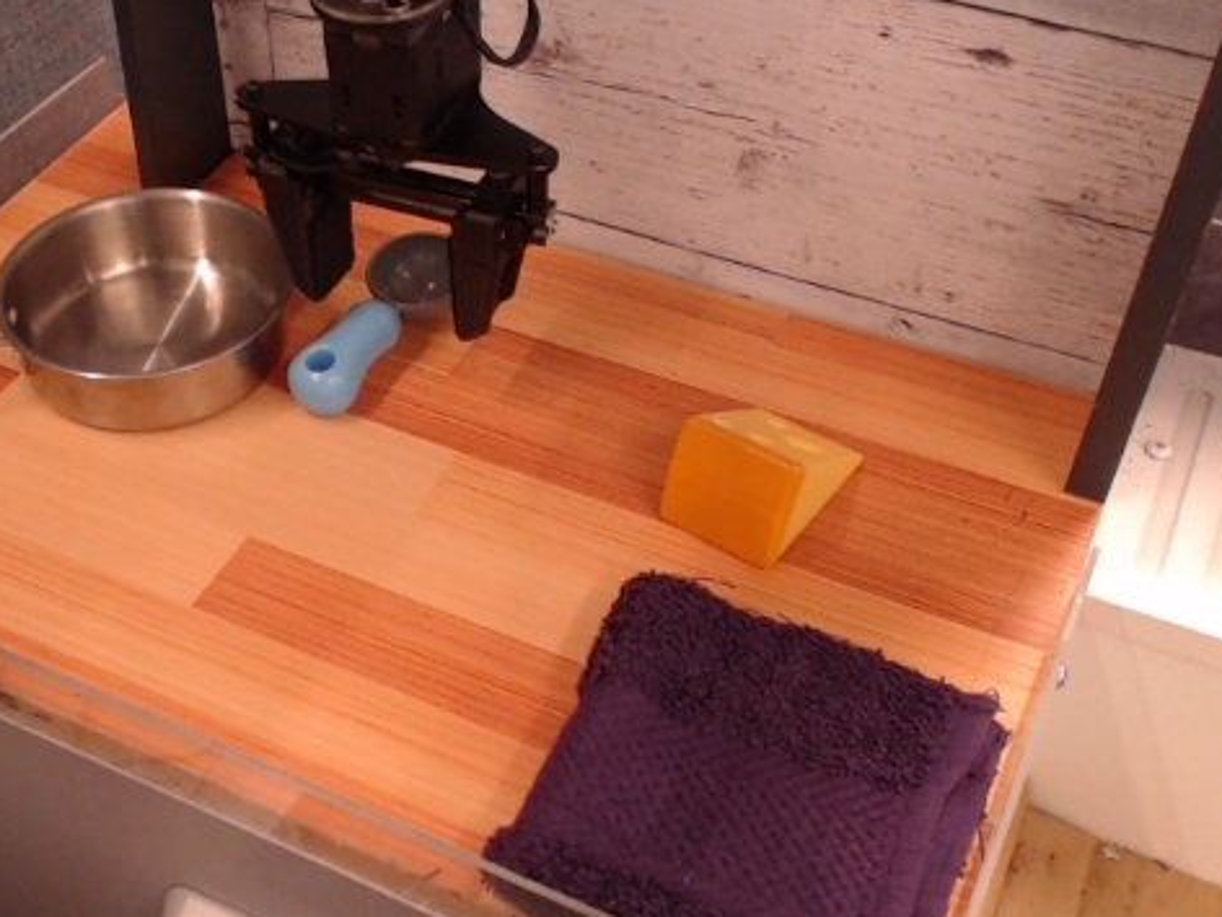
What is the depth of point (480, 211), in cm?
45.5
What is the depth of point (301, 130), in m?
0.48
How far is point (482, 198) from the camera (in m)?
0.46
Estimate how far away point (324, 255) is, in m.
0.51
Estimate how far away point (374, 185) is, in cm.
47.5
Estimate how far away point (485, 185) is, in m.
0.46
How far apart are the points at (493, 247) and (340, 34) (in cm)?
7.4
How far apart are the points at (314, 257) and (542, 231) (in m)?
0.08
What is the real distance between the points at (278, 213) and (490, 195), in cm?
7.1
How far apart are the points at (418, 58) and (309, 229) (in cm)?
7.9
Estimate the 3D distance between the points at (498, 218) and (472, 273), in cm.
2.3
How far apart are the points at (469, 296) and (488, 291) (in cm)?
0.7
